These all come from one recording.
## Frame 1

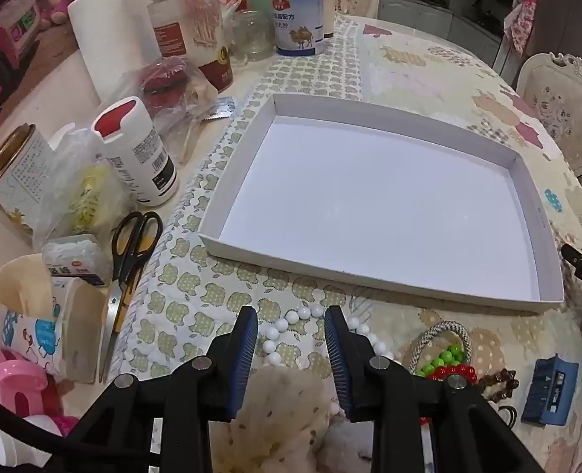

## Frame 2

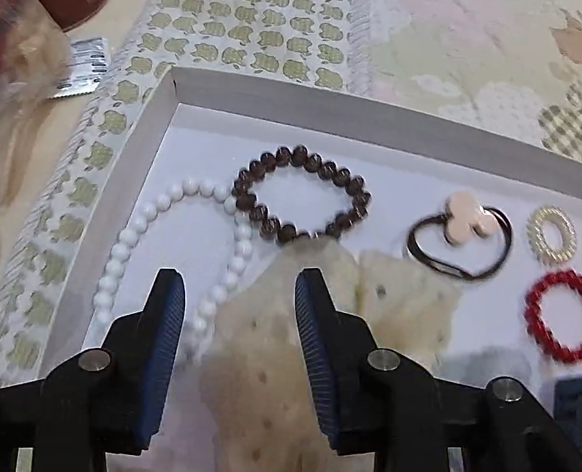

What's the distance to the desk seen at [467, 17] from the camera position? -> About 33.1 cm from the camera.
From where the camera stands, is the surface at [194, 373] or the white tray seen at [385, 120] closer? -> The surface at [194, 373] is closest.
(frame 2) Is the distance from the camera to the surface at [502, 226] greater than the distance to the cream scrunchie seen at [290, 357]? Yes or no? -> Yes
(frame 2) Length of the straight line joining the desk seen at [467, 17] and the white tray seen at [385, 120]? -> Around 19.5 cm.
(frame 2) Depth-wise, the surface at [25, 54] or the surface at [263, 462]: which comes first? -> The surface at [263, 462] is closer to the camera.
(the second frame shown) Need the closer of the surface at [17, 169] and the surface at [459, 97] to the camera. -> Should be the surface at [17, 169].
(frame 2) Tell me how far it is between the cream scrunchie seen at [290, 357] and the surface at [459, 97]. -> roughly 23.2 cm
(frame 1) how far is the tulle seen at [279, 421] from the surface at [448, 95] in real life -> 52.0 cm
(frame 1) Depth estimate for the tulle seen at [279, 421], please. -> Close to 12.2 cm.
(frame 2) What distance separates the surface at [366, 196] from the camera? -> Depth: 23.5 cm.
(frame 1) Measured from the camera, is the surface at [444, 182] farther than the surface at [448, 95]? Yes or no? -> No
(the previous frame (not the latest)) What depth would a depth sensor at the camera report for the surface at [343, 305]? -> About 19.0 cm.
